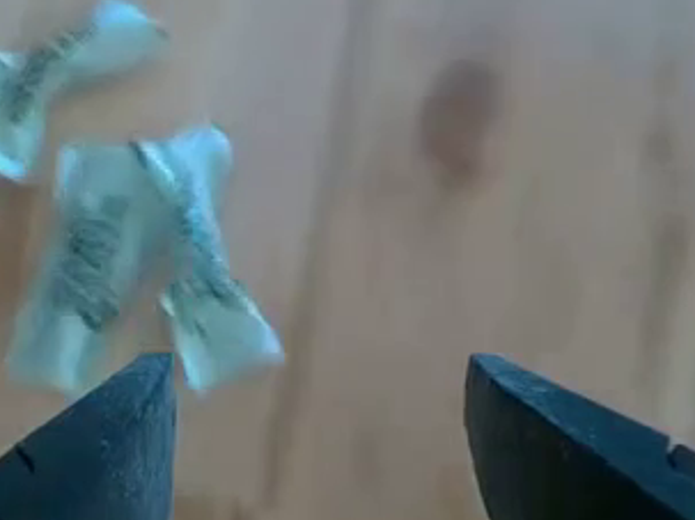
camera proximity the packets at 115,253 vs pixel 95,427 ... pixel 95,427
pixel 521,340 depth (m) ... 0.180
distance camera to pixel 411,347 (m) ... 0.178
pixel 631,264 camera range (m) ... 0.185
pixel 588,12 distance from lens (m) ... 0.197
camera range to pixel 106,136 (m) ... 0.184
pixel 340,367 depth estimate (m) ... 0.176
